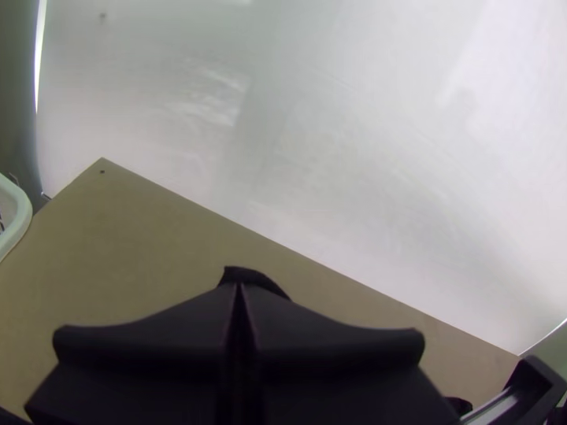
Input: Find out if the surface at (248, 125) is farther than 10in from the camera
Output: Yes
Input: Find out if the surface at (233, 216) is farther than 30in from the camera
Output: No
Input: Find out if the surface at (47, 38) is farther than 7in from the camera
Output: Yes
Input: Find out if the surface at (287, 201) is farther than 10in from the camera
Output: Yes
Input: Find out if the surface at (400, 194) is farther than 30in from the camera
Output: No
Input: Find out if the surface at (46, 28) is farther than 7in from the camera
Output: Yes
